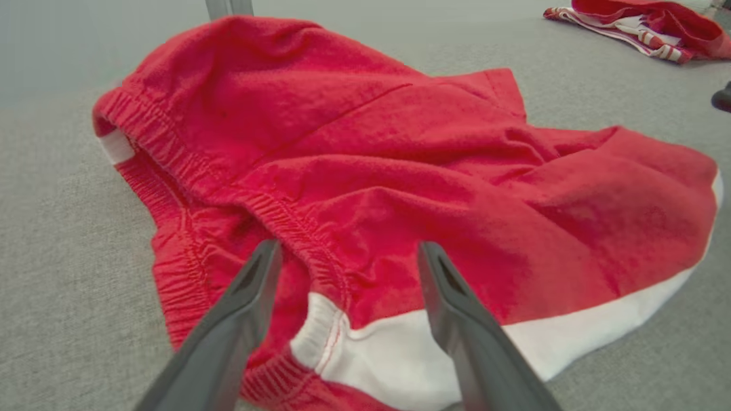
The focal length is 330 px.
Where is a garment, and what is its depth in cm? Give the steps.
Position in the image: (280, 136)
Edge pixels: (123, 177), (660, 305)
Size in the image = sqrt((660 - 123)**2 + (305 - 177)**2) = 552 px
Actual size ~ 26.5 cm
Distance = focal length * actual size / size in the image = 330 * 26.5 / 552 = 15.8 cm
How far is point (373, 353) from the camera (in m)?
0.108
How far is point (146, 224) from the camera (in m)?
0.166
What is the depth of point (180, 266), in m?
0.128
